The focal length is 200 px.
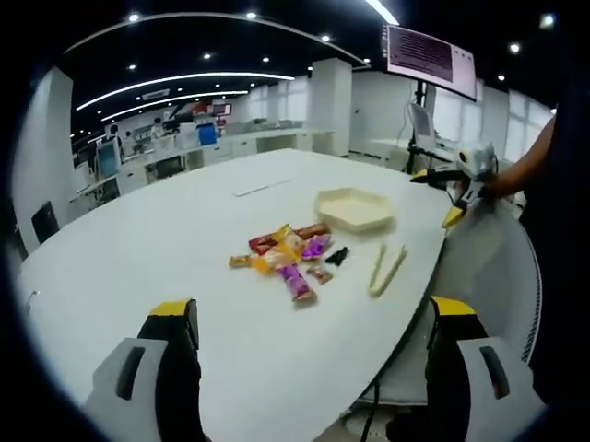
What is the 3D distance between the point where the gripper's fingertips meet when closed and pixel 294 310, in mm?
152

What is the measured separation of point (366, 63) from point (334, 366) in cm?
526.6

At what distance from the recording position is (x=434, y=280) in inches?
12.22

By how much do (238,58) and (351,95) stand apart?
3150mm

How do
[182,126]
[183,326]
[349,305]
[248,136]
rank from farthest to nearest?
[248,136]
[182,126]
[349,305]
[183,326]

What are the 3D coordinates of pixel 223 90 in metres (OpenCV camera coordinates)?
(-3.077, -4.533, 5.349)

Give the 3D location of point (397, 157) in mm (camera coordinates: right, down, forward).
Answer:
(1126, -768, 2236)

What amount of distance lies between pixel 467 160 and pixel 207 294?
522mm

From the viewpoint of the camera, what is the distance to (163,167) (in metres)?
2.45

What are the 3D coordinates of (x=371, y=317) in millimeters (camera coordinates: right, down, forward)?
(86, 139, 238)

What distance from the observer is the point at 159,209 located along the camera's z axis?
52.9 centimetres

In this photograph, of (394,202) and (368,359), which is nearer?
(368,359)

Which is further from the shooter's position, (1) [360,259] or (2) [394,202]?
(2) [394,202]

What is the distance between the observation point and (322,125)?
430.4 cm

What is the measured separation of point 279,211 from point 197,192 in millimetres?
382

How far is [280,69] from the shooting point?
177.87 inches

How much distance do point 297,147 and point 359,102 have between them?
103.72 inches

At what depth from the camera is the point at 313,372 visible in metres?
0.17

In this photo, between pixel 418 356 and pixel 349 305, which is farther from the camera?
pixel 349 305

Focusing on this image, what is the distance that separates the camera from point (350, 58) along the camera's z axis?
11.359 ft

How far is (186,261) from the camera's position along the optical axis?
327mm

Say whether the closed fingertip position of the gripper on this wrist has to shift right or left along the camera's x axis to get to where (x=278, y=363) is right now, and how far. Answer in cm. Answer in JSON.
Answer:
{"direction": "left", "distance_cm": 3.4}

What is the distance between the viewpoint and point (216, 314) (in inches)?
9.17

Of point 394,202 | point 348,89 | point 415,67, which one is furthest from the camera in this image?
point 348,89

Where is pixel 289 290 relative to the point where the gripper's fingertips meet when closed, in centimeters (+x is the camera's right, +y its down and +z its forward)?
(-3.0, 6.2, 16.1)

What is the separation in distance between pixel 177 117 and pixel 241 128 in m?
2.67

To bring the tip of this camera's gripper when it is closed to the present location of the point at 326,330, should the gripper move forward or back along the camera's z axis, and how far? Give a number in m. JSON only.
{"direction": "forward", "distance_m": 0.099}
